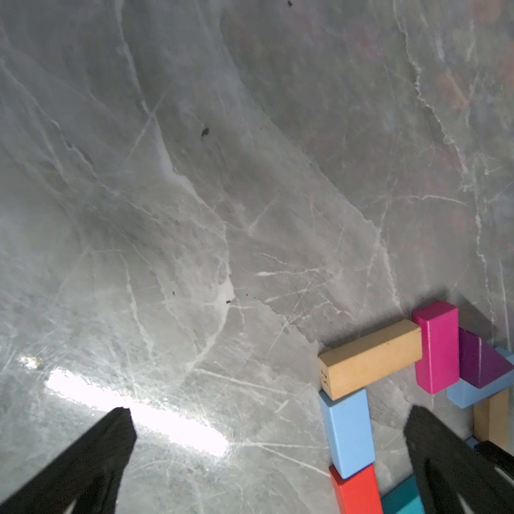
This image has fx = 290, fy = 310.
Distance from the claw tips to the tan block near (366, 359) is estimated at 11 cm.
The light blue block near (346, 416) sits 12 cm from the gripper's fingertips.
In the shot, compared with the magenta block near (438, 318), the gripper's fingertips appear lower.
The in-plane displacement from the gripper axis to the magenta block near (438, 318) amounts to 12 cm to the right and 4 cm down.
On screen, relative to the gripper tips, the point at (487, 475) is lower.
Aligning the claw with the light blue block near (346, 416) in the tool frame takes 5 cm to the right and 9 cm down.
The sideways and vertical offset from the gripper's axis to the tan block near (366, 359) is 6 cm to the right and 5 cm down.
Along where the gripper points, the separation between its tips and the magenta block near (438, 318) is 10 cm.
